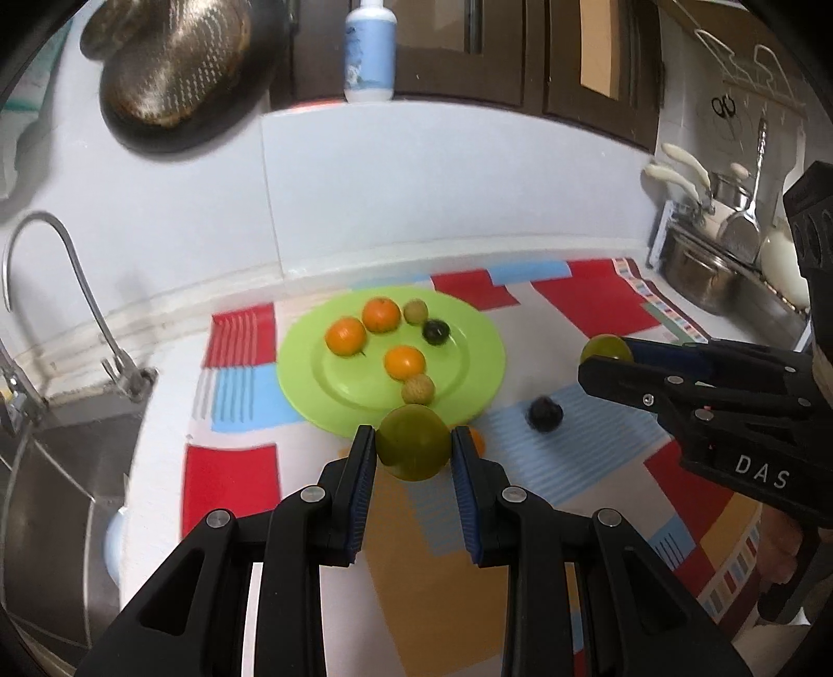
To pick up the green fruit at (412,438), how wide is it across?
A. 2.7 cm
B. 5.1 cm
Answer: A. 2.7 cm
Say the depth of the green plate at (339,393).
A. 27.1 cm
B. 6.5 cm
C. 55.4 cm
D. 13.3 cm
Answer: A. 27.1 cm
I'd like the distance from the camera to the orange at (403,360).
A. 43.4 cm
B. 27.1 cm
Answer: B. 27.1 cm
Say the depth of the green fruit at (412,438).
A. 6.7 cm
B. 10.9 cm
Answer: B. 10.9 cm
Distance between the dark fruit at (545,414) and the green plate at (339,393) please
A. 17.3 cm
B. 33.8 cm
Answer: A. 17.3 cm
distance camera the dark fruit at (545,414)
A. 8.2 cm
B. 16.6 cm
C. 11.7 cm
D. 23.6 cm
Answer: D. 23.6 cm
